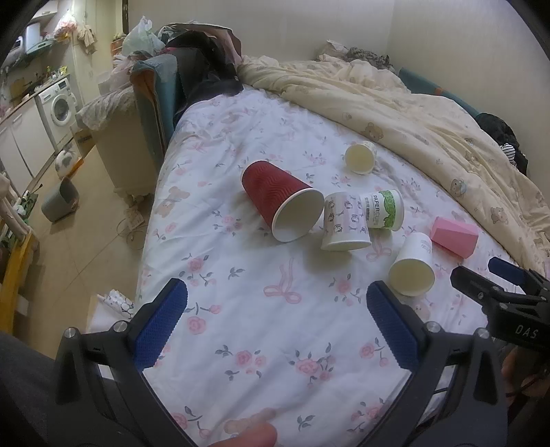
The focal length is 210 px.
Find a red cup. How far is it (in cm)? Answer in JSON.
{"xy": [291, 207], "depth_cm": 27.1}
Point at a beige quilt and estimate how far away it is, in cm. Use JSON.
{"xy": [426, 129], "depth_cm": 54.7}
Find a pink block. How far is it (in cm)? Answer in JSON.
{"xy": [457, 236], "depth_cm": 29.0}
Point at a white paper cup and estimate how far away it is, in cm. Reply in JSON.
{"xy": [411, 272], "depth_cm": 24.2}
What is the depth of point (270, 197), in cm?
27.8
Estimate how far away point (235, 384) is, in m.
0.17
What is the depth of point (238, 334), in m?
0.21
